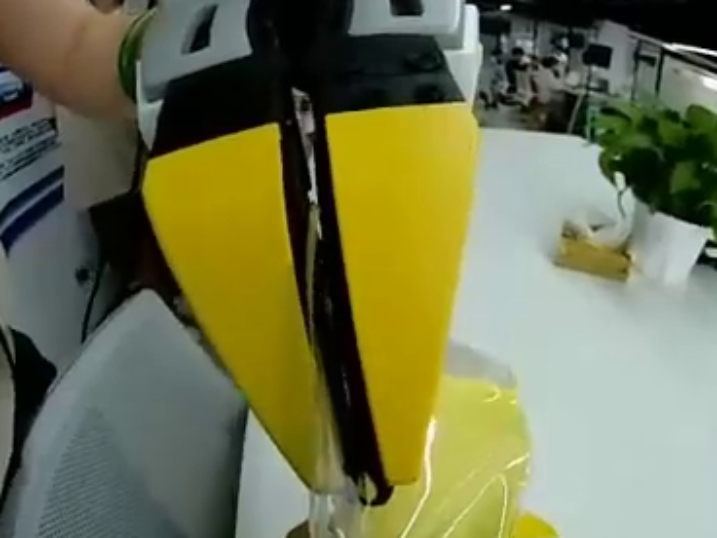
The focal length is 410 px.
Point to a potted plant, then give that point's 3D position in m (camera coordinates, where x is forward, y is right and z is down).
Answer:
(684,174), at (0.444, 0.455, -0.156)

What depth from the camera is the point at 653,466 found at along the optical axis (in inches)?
11.62

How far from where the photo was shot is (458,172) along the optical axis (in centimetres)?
6.4

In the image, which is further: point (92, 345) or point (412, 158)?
point (92, 345)

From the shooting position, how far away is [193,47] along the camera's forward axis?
75 mm

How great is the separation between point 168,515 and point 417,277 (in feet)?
1.096

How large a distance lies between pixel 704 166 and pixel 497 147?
3.194 feet

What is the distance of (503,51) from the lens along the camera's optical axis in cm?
490.5

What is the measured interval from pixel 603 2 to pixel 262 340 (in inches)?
247.52

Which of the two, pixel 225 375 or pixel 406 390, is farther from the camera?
pixel 225 375

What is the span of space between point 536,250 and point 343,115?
0.695 m

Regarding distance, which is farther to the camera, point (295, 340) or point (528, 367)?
point (528, 367)

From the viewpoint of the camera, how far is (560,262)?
62.9cm

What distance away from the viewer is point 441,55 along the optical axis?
0.228 feet

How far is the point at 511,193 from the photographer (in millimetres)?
942

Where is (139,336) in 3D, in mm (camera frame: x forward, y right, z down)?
(323, -195, 52)

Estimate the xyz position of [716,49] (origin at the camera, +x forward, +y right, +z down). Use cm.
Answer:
(330.8, 445.2, -321.0)

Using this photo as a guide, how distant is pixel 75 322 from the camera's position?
164.4cm
